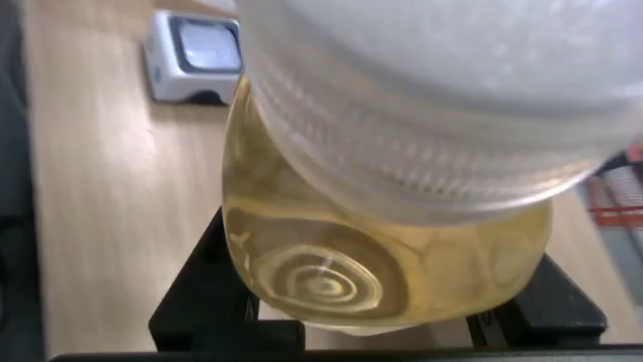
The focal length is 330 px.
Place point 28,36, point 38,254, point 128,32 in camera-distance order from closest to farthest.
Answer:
point 38,254, point 28,36, point 128,32

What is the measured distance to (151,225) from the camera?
351mm

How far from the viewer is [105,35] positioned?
0.396 meters

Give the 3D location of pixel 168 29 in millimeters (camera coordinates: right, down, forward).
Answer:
(-178, -176, 385)

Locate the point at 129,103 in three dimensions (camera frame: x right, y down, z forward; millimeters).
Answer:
(-223, -90, 384)

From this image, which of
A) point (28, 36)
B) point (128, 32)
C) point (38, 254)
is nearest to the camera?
point (38, 254)

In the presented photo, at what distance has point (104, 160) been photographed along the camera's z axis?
1.133 ft

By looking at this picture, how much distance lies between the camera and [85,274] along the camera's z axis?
0.300 m

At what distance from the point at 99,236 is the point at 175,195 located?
0.085 m

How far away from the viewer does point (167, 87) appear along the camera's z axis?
38.3cm

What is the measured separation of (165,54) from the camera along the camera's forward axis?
377 millimetres

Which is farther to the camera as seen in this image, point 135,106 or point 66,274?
point 135,106

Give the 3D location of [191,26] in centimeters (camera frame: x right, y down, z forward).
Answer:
(-15.8, -18.8, 40.4)

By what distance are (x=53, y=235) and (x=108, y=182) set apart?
6.8 centimetres

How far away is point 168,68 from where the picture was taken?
37.2 centimetres

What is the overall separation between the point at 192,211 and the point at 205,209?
1.6 centimetres

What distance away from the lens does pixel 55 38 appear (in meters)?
0.359

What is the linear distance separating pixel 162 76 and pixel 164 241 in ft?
0.617

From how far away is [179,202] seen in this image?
37.9cm

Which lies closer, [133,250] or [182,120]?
[133,250]

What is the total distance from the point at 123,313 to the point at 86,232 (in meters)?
0.084

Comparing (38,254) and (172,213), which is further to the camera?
(172,213)

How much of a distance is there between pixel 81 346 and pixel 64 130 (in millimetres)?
207
